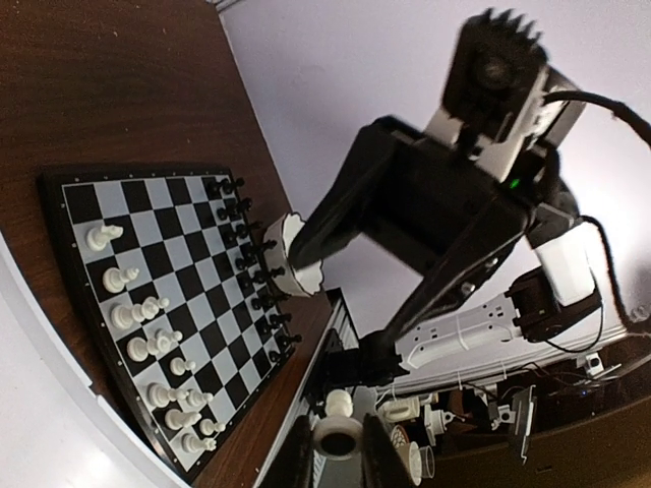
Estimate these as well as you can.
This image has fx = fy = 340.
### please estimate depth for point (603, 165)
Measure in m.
0.546 m.

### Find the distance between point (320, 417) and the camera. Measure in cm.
50.8 cm.

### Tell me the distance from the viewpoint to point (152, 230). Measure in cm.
28.8 cm.

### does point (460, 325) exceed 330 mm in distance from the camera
Yes.

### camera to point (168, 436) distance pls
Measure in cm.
23.2 cm.

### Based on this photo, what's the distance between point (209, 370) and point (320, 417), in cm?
26.9 cm.

